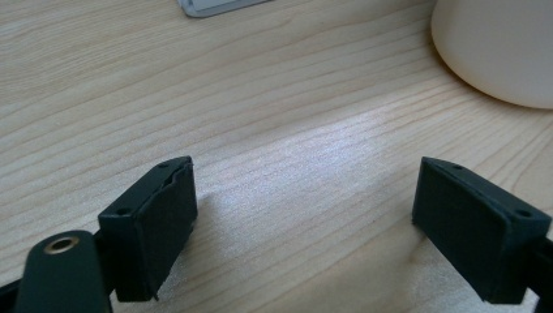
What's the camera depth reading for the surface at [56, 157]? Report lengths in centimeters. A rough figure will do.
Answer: 12 centimetres.
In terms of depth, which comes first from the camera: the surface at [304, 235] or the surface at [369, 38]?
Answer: The surface at [304, 235].
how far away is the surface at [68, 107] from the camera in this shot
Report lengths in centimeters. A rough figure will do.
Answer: 13 centimetres.
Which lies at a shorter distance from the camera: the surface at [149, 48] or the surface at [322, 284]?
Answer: The surface at [322, 284].
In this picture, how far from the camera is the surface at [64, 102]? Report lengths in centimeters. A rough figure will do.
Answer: 13 centimetres.
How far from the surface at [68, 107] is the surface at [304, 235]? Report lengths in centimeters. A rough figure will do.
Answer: 12 centimetres.
